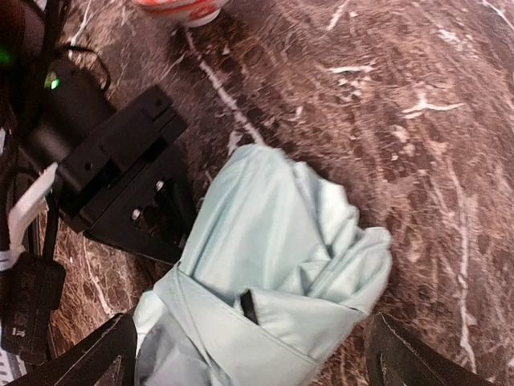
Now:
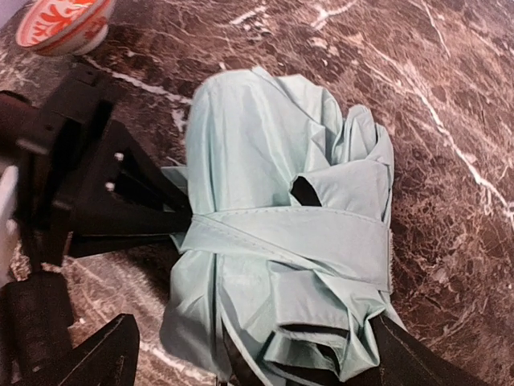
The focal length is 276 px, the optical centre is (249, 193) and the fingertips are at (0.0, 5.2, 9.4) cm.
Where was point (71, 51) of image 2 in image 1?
[175, 22]
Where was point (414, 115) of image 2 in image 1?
[445, 253]
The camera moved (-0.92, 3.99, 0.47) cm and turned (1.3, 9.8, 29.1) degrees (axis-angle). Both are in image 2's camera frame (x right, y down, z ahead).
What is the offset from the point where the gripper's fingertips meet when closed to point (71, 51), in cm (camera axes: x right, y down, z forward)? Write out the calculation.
Match in image 1: (175, 22)
Lens distortion: too large to triangulate
Depth ~ 19.4 cm
Right of the camera ~ -16.4 cm
Down from the camera ~ -13.1 cm
From the fingertips = (right, down, depth) - fingertips = (-16.4, -13.1, 19.4) - (0.0, 5.2, 9.4) = (-16.4, -18.3, 10.0) cm
Between the fingers? no
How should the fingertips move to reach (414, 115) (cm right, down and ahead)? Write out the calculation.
Match in image 1: (445, 253)
Lens distortion: too large to triangulate
Depth ~ 18.0 cm
Right of the camera ~ 12.7 cm
Down from the camera ~ -6.0 cm
From the fingertips = (right, down, depth) - fingertips = (12.7, -6.0, 18.0) - (0.0, 5.2, 9.4) = (12.7, -11.2, 8.6) cm
Between the fingers? no
